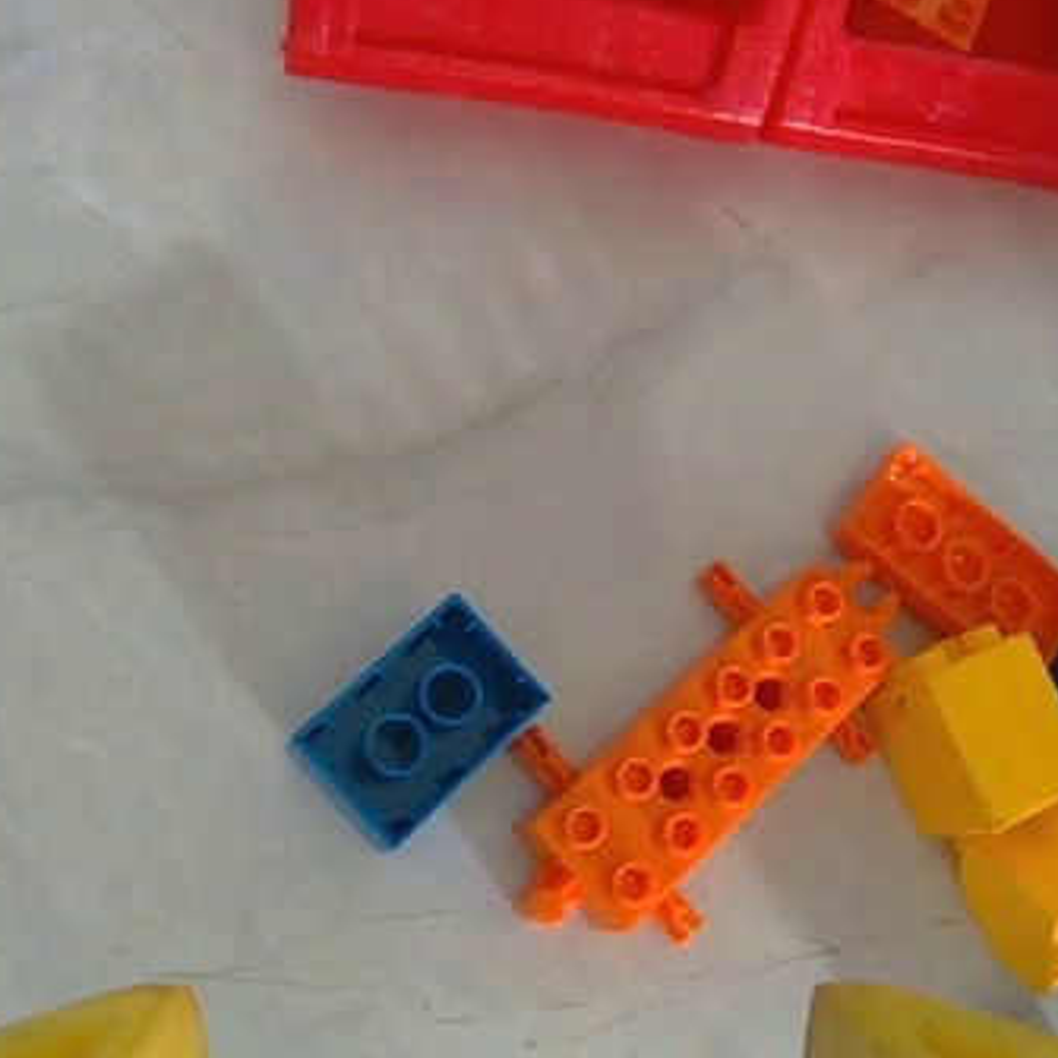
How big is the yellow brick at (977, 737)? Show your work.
Actual span ≈ 4.3 cm
Edges: (932, 647), (1018, 820)
Span in the image = √((1018 - 932)² + (820 - 647)²) = 193 px
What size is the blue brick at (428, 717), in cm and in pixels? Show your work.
Actual span ≈ 4.8 cm
Edges: (338, 798), (505, 648)
Span in the image = √((505 - 338)² + (798 - 648)²) = 224 px
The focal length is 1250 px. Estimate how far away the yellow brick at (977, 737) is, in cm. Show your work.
Distance = focal length · actual span / span in the image = 1250 · 4.3 / 193 = 27.8 cm
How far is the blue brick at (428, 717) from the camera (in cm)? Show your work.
Distance = focal length · actual span / span in the image = 1250 · 4.8 / 224 = 26.8 cm
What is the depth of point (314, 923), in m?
0.269
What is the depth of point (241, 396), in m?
0.294
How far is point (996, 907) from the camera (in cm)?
29.7
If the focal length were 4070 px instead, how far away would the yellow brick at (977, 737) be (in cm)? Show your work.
Distance = focal length · actual span / span in the image = 4070 · 4.3 / 193 = 90.7 cm
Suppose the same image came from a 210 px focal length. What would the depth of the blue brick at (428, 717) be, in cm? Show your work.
Distance = focal length · actual span / span in the image = 210 · 4.8 / 224 = 4.5 cm
